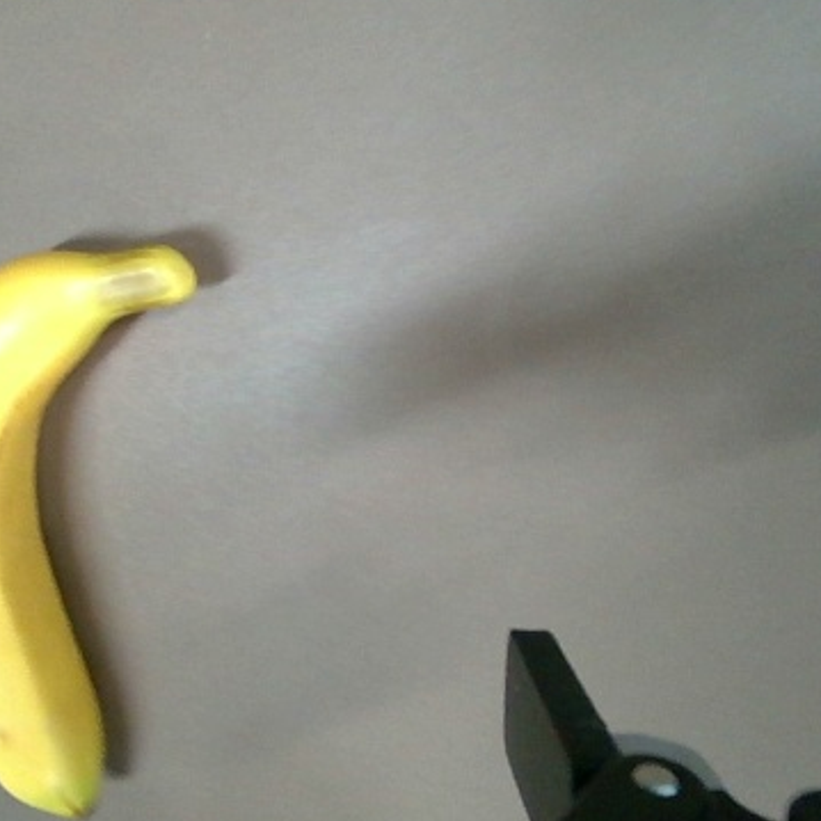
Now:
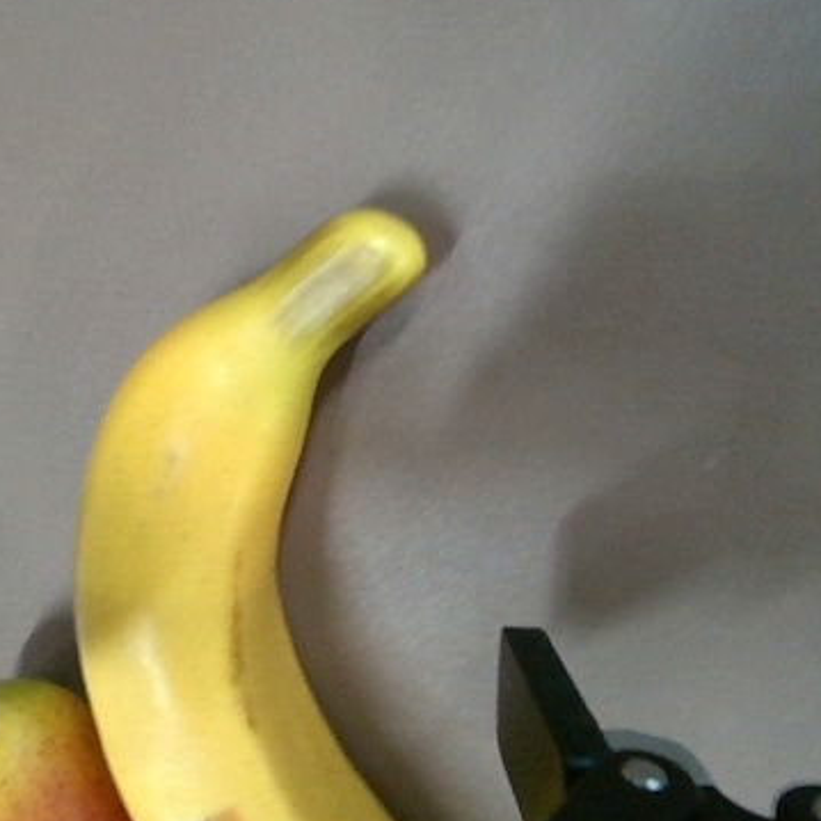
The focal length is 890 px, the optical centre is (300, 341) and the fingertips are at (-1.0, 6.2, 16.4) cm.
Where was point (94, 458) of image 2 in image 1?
out of view
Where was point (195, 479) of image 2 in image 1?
[13, 350]
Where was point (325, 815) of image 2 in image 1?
[11, 556]
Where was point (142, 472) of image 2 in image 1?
out of view
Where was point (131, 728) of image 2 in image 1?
out of view
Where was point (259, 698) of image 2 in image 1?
[0, 481]
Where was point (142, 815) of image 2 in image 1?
out of view
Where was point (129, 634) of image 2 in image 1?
out of view
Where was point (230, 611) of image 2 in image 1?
[2, 429]
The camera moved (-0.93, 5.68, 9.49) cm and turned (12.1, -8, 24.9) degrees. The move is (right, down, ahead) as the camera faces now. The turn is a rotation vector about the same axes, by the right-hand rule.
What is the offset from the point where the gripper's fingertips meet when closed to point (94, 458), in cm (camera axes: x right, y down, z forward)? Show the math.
In image 1: out of view, so can't triangulate
Estimated depth ≈ 16.2 cm
Right of the camera = (x - centre x) × depth / focal length = (94 - 300) × 16.2 / 890 = -3.7 cm
Down from the camera = (y - centre y) × depth / focal length = (458 - 341) × 16.2 / 890 = 2.1 cm
Offset = (right, down, depth) - fingertips = (-3.7, 2.1, 16.2) - (-1.0, 6.2, 16.4) = (-2.7, -4.1, -0.2) cm
Between the fingers? no
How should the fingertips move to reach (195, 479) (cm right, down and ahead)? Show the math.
In image 1: (13, 350)
Lens distortion: small
With the camera's turn undone = (13, 350) rotated by (-12.1, 8, -24.9) degrees = (204, 628)
Parallax in y = 628 - 479 = 149 px
Pixels from centre = 628 - 341 = 287 px
Depth = (focal length × move down - pixels from centre × move ahead) / parallax = (890 × 5.68 - 287 × 9.49) / 149 = (5055.2 - 2723.63) / 149 = 2331.57 / 149 = 15.6 cm
Right of the camera = (x - centre x) × depth / focal length = (195 - 300) × 15.6 / 890 = -1.8 cm
Down from the camera = (y - centre y) × depth / focal length = (479 - 341) × 15.6 / 890 = 2.4 cm
Offset = (right, down, depth) - fingertips = (-1.8, 2.4, 15.6) - (-1.0, 6.2, 16.4) = (-0.8, -3.8, -0.8) cm
Between the fingers? no
